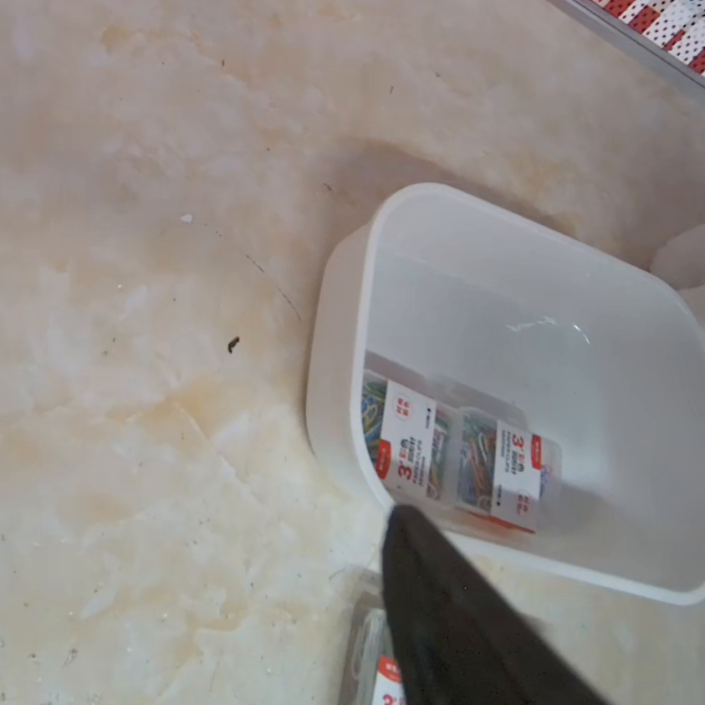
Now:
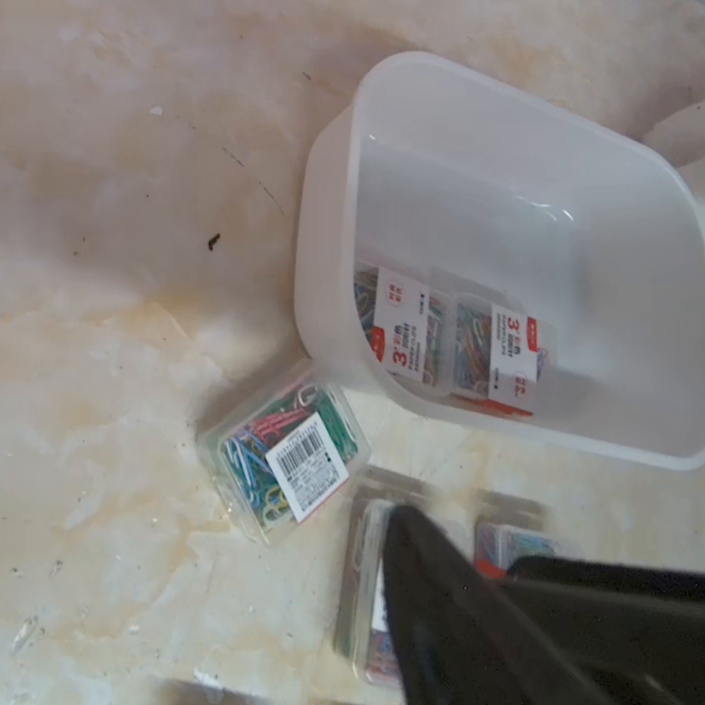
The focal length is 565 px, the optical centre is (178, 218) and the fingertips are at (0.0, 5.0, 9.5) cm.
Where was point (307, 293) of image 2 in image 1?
[318, 401]
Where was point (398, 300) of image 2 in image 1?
[405, 414]
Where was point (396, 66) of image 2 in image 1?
[415, 196]
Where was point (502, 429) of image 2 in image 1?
[502, 549]
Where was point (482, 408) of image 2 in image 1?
[483, 524]
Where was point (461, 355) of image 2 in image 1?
[465, 469]
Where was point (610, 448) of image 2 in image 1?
[609, 579]
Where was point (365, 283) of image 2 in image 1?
[374, 395]
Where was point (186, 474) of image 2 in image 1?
[196, 572]
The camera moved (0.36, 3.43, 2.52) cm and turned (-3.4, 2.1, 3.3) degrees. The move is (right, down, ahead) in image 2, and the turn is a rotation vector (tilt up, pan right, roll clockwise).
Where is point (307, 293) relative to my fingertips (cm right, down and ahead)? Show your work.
Same point in image 1: (318, 401)
Lens distortion: small, but non-square pixels can throw off triangulation
Depth ≈ 27.3 cm
Right of the camera ≈ 6.2 cm
Down from the camera ≈ 3.4 cm
Offset = (right, down, depth) - fingertips = (6.2, 3.4, 27.3) - (0.0, 5.0, 9.5) = (6.2, -1.6, 17.8) cm
Between the fingers? no
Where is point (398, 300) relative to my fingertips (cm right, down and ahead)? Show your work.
Same point in image 1: (405, 414)
Lens distortion: small, but non-square pixels can throw off triangulation
Depth ≈ 28.8 cm
Right of the camera ≈ 11.2 cm
Down from the camera ≈ 3.9 cm
Offset = (right, down, depth) - fingertips = (11.2, 3.9, 28.8) - (0.0, 5.0, 9.5) = (11.2, -1.1, 19.3) cm
Between the fingers? no
